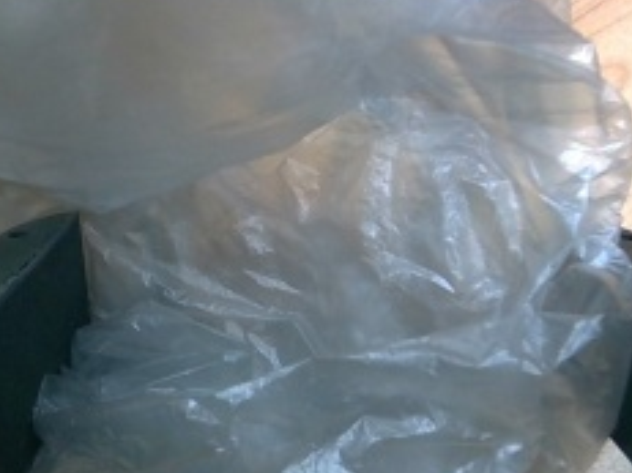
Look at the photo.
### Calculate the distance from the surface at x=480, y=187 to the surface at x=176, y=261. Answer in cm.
About 4.8 centimetres.

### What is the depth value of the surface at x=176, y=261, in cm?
9.4 centimetres.

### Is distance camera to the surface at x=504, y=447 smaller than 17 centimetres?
yes

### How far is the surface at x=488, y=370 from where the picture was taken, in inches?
About 3.2 inches.

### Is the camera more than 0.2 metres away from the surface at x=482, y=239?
no

